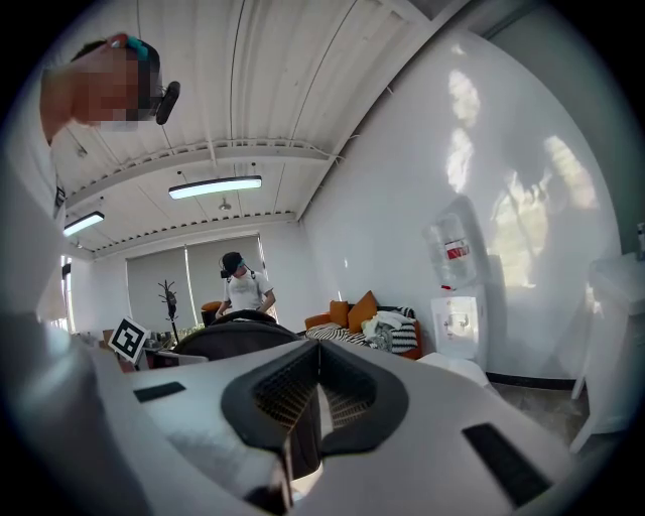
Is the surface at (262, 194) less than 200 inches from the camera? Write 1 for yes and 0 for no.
1

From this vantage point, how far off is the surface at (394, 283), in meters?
approx. 1.491 meters

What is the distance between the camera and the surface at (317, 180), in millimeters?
approx. 2239 millimeters

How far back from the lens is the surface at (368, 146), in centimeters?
approx. 140.2 centimeters

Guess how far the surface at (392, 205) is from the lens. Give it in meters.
approx. 1.342 meters

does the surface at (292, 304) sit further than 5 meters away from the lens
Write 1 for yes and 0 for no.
0

